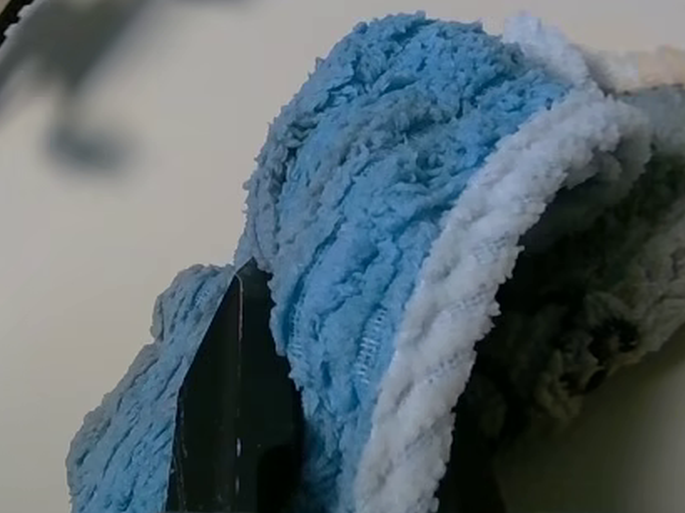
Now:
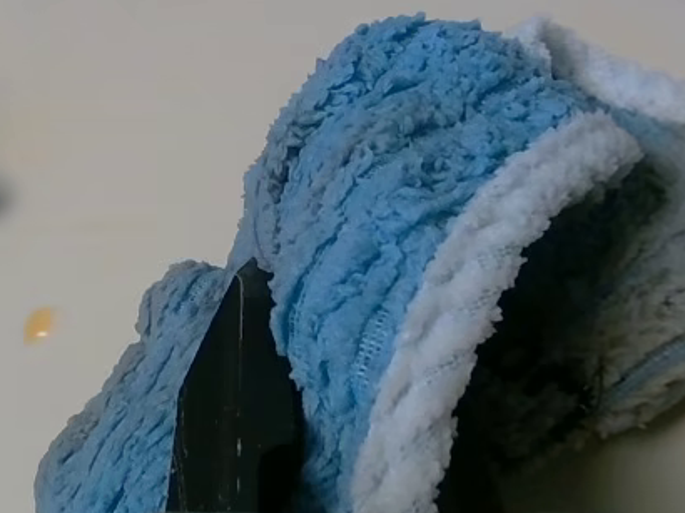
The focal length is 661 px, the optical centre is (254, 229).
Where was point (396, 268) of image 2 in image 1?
moved
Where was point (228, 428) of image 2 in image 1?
on the gripper
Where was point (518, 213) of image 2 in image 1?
moved
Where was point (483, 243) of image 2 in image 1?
moved
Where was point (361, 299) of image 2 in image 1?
moved
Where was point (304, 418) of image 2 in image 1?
on the gripper
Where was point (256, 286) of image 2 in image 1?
on the gripper
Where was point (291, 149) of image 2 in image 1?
on the gripper
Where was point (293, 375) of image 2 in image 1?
on the gripper
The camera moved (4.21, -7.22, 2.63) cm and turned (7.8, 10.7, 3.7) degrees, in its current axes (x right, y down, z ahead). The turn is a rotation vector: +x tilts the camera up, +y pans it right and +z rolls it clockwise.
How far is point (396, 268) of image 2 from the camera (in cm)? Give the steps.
In image 1: it moved, so can't triangulate
Depth ~ 8.6 cm
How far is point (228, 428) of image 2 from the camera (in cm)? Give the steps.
In image 1: it moves with the camera, so can't triangulate
Depth ~ 8.0 cm
